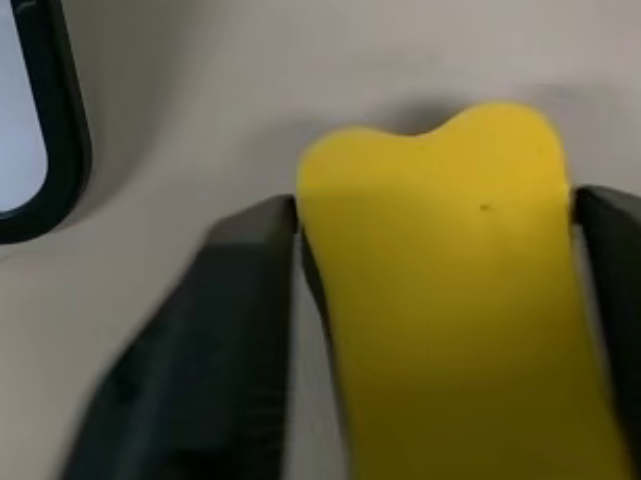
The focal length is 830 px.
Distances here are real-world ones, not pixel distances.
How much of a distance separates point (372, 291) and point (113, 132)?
44 millimetres

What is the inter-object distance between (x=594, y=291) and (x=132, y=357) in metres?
0.054

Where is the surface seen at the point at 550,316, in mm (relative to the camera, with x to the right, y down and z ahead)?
(26, 9, 94)

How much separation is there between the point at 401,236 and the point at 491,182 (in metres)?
0.012

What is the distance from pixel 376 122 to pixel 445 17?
0.057 feet

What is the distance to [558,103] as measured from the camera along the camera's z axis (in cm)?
11.2

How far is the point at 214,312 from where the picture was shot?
76 millimetres

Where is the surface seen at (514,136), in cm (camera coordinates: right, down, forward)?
(2.4, -1.2, 9.8)

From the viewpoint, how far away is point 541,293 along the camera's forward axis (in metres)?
0.095

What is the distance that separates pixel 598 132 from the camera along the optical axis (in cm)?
11.3

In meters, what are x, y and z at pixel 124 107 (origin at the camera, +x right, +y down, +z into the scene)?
(-0.027, -0.018, 0.114)

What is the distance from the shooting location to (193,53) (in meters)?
0.112

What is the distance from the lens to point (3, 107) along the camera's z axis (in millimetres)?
101

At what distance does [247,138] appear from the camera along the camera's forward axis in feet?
0.376

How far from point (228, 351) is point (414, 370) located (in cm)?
2.8

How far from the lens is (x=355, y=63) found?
0.112 m

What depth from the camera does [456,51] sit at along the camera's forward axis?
0.112 metres

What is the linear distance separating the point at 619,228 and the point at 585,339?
14 millimetres
